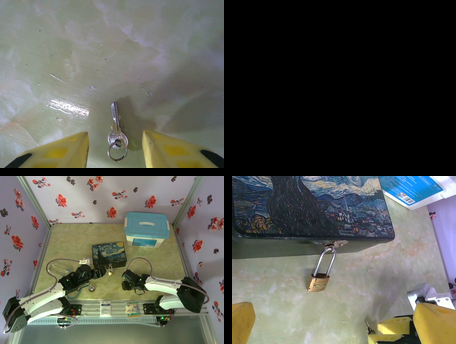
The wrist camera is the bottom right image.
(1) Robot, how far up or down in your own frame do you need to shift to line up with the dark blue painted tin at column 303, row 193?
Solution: up: 4.0 centimetres
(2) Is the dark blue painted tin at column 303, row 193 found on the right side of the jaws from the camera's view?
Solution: no
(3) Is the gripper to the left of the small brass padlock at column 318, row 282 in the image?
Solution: no
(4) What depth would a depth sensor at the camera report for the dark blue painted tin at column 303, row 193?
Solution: ~18.0 centimetres
